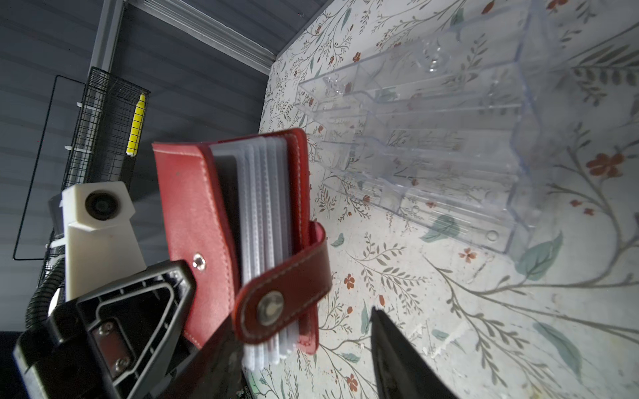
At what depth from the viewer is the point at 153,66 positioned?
1.866ft

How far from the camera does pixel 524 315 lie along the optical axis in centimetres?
14.1

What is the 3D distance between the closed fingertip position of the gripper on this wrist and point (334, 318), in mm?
206

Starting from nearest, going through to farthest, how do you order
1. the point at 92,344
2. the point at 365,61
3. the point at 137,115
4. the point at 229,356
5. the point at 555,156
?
1. the point at 229,356
2. the point at 92,344
3. the point at 555,156
4. the point at 365,61
5. the point at 137,115

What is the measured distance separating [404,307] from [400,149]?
145 millimetres

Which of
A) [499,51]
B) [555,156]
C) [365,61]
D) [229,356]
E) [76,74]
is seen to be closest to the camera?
[229,356]

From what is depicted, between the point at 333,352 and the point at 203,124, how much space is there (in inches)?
24.12

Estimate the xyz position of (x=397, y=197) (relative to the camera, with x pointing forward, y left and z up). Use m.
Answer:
(0.232, -0.091, -0.001)

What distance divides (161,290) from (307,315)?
80 millimetres

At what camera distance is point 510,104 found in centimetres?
16.5

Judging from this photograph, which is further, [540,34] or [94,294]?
[540,34]

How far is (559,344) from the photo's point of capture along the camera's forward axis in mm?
128

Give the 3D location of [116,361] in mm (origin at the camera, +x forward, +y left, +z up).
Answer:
(116, 100, -80)

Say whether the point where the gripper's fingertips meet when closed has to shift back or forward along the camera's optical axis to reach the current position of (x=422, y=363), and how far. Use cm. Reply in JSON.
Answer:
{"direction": "back", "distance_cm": 2.5}

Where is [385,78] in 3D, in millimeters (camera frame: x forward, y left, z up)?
(272, -91, 133)

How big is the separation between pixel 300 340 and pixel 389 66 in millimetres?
285

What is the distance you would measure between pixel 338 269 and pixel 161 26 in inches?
27.95

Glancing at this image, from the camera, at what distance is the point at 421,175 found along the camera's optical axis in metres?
0.214

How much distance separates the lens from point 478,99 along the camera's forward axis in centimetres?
18.3

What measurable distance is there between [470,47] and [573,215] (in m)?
0.148

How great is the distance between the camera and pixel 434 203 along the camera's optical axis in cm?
20.0

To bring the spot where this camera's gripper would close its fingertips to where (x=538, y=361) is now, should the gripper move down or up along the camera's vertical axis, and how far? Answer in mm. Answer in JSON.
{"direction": "down", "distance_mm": 41}

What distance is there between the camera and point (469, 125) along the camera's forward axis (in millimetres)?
186

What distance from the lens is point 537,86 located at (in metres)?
0.154

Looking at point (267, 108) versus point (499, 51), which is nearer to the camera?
point (499, 51)

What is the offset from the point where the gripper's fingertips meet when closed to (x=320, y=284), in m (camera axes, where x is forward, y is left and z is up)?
(-0.005, -0.004, 0.018)
